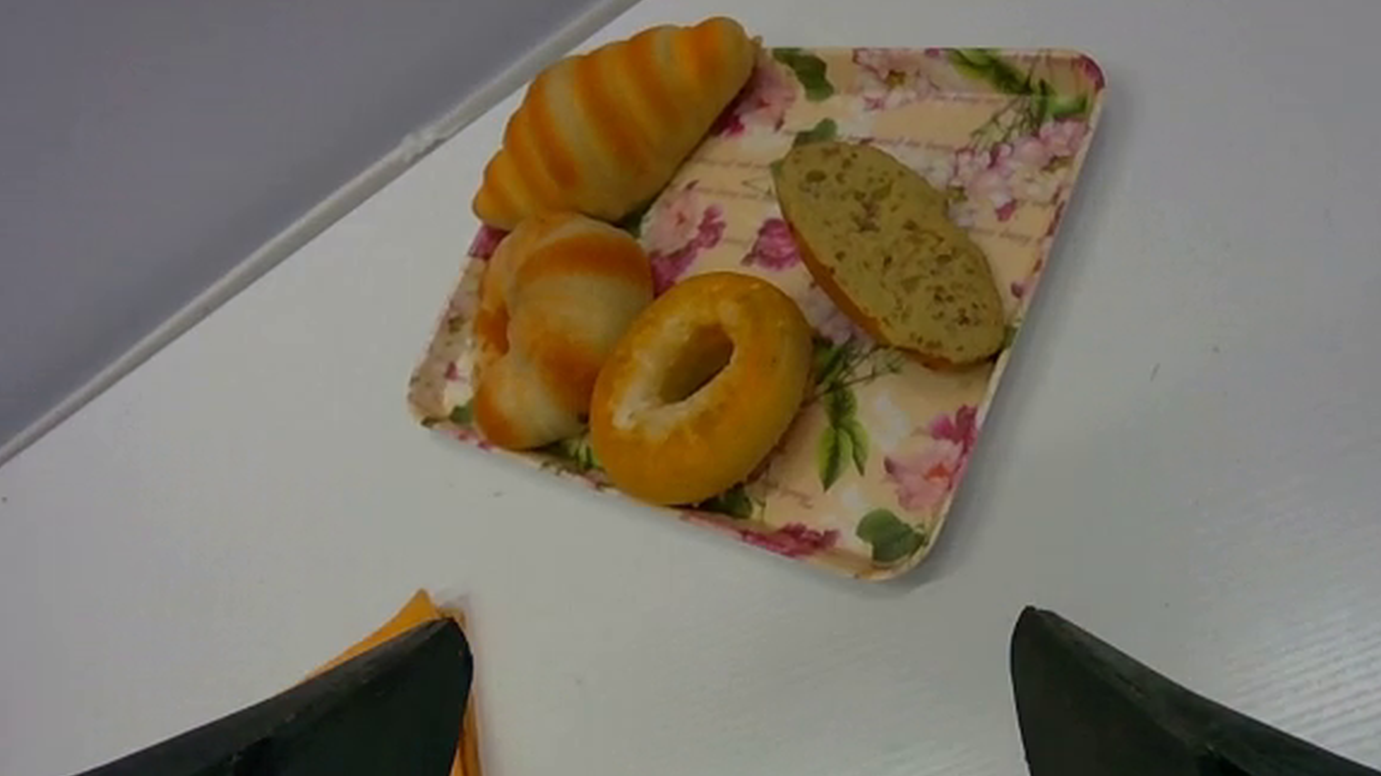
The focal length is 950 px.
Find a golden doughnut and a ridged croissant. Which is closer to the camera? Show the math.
Golden doughnut: at (704, 380), depth ≈ 37.4 cm
Ridged croissant: at (608, 121), depth ≈ 41.3 cm
Depths: 37.4 < 41.3
Closer to the camera: golden doughnut
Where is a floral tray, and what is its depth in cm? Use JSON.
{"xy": [853, 493], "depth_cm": 35.1}
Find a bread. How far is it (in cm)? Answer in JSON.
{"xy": [875, 236], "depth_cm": 34.1}
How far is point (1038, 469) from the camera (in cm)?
32.2
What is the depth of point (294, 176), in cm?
59.2
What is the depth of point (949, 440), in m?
0.34
